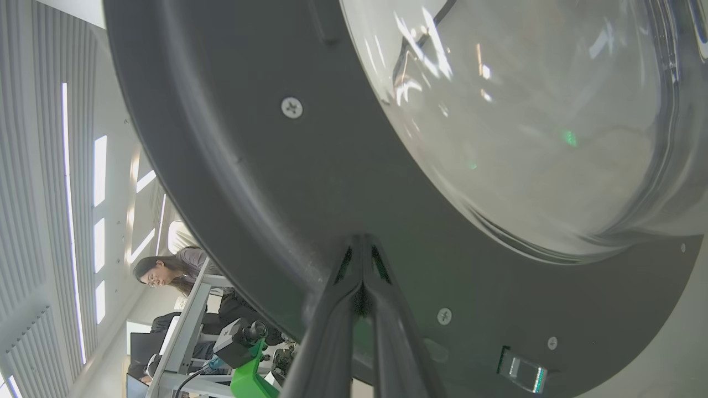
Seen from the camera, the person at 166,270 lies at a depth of 1.5 m.
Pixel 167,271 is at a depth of 1.5 m.
